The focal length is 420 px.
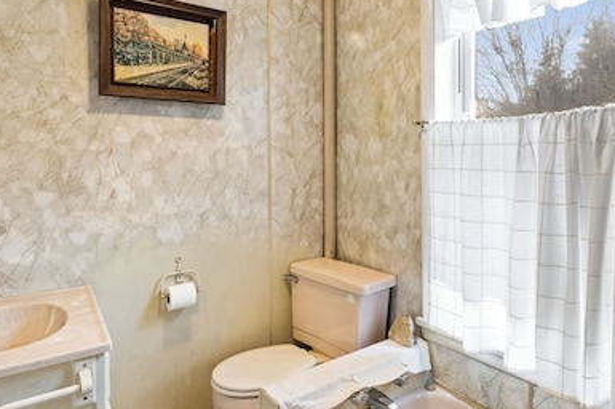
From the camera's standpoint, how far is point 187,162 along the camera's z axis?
205 cm

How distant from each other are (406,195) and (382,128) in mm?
361

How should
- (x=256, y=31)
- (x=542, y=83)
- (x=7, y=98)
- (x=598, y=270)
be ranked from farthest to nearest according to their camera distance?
1. (x=256, y=31)
2. (x=7, y=98)
3. (x=542, y=83)
4. (x=598, y=270)

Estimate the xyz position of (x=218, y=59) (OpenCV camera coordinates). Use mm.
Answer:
(-407, -689, 2018)

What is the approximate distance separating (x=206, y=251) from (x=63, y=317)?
639 millimetres

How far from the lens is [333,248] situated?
95.1 inches

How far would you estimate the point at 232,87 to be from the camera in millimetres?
2113

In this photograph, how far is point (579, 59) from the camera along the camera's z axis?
1.27m

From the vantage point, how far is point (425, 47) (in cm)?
169

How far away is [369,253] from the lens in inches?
85.2

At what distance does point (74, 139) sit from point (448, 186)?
4.98ft

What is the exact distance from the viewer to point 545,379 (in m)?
1.28

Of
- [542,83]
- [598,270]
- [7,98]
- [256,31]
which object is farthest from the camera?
[256,31]

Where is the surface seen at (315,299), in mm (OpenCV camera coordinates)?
(58, 464, 2175)

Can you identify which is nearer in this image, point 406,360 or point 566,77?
point 566,77

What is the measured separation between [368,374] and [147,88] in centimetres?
148

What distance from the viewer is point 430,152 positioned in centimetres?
171

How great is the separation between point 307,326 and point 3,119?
155 centimetres

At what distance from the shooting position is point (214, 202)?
213cm

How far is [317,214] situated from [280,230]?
23 centimetres

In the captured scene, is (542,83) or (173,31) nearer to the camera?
(542,83)

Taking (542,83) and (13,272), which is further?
(13,272)

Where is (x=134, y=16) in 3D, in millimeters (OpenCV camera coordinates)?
(-719, -807, 1853)
